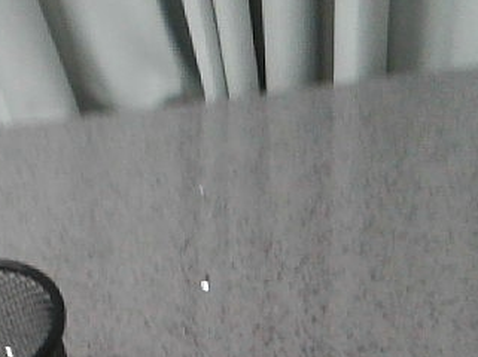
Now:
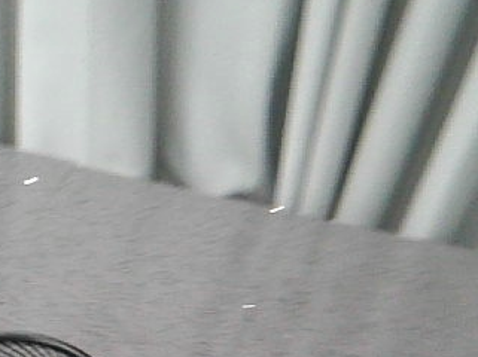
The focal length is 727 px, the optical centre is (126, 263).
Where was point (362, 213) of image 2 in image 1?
[289, 75]
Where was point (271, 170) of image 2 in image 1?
[190, 65]
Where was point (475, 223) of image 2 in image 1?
[400, 50]
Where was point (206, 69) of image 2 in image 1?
out of view
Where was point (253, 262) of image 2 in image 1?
[196, 151]
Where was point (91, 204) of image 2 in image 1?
[27, 152]
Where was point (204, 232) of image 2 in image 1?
[143, 141]
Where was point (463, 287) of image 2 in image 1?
[402, 107]
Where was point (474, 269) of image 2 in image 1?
[408, 89]
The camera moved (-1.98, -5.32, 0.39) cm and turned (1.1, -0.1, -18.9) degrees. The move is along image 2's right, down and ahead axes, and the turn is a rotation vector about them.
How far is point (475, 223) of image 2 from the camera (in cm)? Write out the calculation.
In image 1: (400, 50)
Lens distortion: small
Without the rotation = (400, 50) rotated by (-1.1, 0.1, 18.9) degrees = (452, 165)
Disparity in y = 165 - 223 = -58 px
Pixels from centre = 165 - 263 = -98 px
Depth = (focal length · move down - pixels from centre · move ahead) / disparity = (727 · (-5.32) - (-98) · 0.39) / (-58) = (-3867.64 - (-38.22)) / (-58) = -3829.42 / (-58) = 66.0 cm
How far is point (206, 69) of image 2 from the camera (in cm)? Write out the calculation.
In image 1: out of view, so can't triangulate
Depth ≈ 62.9 cm
